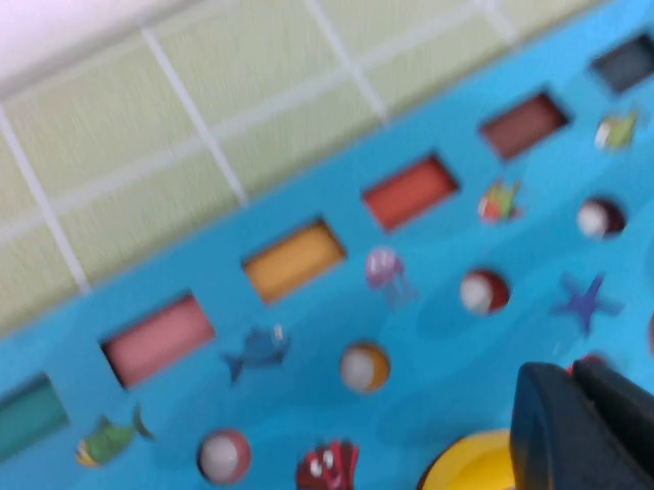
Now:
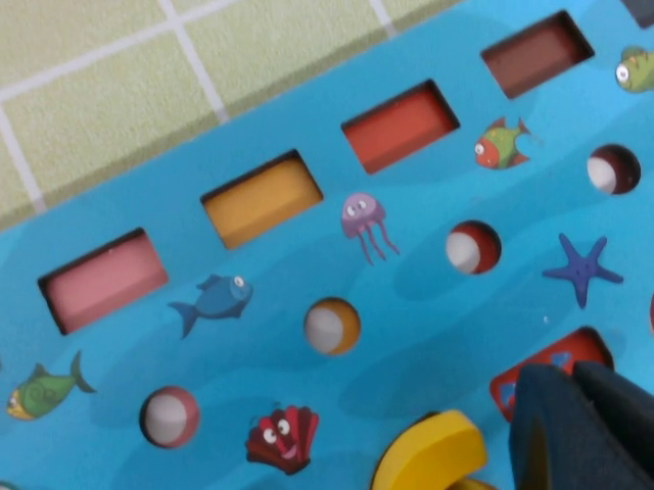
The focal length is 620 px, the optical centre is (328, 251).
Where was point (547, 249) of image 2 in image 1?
[551, 287]
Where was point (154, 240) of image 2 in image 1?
[201, 299]
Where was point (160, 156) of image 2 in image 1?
[205, 227]
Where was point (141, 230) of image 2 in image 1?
[189, 291]
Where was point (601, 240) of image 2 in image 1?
[599, 276]
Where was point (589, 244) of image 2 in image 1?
[589, 280]
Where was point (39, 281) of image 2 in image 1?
[101, 344]
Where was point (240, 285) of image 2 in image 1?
[279, 334]
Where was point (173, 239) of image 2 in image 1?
[218, 297]
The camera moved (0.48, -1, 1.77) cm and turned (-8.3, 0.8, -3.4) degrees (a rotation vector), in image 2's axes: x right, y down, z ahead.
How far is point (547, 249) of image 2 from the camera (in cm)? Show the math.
In image 1: (551, 287)
Lens distortion: small
Corrected for the turn = (551, 287) rotated by (8.3, -0.8, 3.4) degrees = (542, 210)
Shift in y = 210 - 249 = -39 px
Pixels from centre = 210 - 251 = -41 px
Depth = (focal length * move down - pixels from centre * move ahead) / shift = (620 * (-1) - (-41) * 1.77) / (-39) = (-620 - (-72.57)) / (-39) = -547.43 / (-39) = 14.0 cm
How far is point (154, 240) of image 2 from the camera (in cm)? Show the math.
In image 1: (201, 299)
Lens distortion: small
Corrected for the turn = (201, 299) rotated by (8.3, -0.8, 3.4) degrees = (192, 201)
Shift in y = 201 - 240 = -39 px
Pixels from centre = 201 - 251 = -50 px
Depth = (focal length * move down - pixels from centre * move ahead) / shift = (620 * (-1) - (-50) * 1.77) / (-39) = (-620 - (-88.5)) / (-39) = -531.5 / (-39) = 13.6 cm
